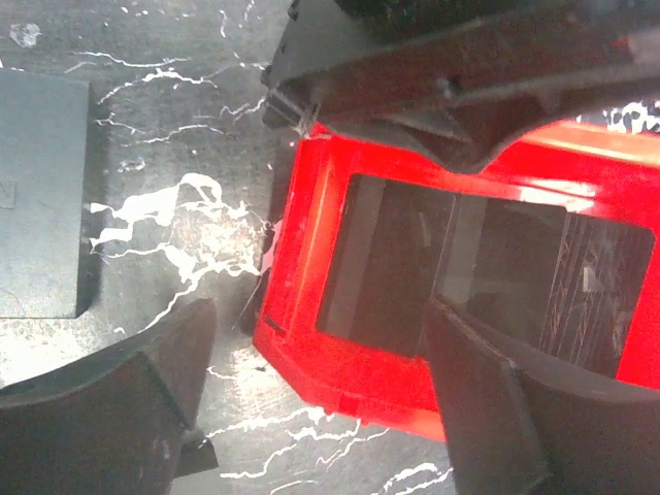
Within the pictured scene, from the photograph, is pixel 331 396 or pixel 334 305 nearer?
pixel 331 396

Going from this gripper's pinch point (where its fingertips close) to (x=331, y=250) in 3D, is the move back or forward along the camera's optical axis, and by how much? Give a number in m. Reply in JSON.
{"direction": "forward", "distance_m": 0.070}

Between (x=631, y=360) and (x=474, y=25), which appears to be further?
(x=631, y=360)

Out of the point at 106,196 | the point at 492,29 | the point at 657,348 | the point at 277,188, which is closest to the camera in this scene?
the point at 492,29

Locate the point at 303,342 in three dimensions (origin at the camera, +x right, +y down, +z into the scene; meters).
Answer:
(-0.012, 0.044, 0.204)

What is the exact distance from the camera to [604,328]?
0.664 feet

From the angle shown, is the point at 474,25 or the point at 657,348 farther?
the point at 657,348

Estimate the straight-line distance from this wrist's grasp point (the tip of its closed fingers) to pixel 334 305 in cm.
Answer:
7.6

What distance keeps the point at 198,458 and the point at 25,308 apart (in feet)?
0.339

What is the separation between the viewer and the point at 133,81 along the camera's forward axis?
21.3cm

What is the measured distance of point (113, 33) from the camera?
21.0cm

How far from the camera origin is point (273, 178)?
23.8 cm

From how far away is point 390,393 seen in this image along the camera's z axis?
17.4 centimetres

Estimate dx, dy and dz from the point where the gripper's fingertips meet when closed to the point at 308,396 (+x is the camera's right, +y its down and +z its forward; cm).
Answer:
(-0.4, 3.5, 1.7)

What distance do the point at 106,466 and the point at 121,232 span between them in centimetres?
15.0

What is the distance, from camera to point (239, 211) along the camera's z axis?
231mm

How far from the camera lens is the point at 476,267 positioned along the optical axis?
0.216 m

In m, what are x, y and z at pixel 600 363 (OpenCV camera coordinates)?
(0.122, 0.052, 0.202)

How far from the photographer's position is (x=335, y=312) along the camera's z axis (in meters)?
0.224

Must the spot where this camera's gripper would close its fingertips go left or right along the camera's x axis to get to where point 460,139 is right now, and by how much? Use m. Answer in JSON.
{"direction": "right", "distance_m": 0.046}

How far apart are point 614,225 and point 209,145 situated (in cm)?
19.3

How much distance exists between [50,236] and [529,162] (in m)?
0.194

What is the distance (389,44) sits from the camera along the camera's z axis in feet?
0.263

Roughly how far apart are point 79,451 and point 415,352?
6.77 inches

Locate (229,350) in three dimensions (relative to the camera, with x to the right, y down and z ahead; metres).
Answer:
(-0.052, 0.053, 0.229)

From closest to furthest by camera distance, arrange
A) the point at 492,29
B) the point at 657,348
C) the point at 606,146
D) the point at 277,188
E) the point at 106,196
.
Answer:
the point at 492,29
the point at 606,146
the point at 657,348
the point at 106,196
the point at 277,188

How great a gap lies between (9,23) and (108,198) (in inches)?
3.40
